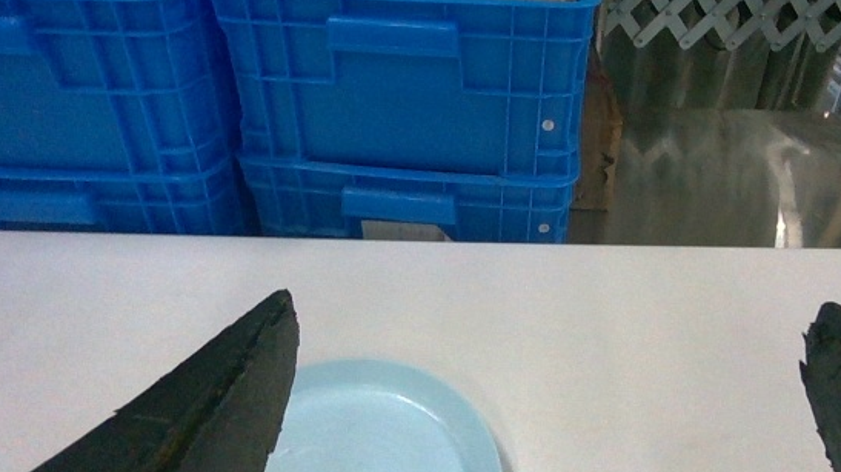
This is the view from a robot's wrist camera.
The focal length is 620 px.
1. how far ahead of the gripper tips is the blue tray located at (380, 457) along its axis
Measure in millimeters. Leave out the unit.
149
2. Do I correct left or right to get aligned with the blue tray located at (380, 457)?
left
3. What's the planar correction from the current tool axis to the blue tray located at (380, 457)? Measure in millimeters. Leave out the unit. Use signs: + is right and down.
(-77, 249)
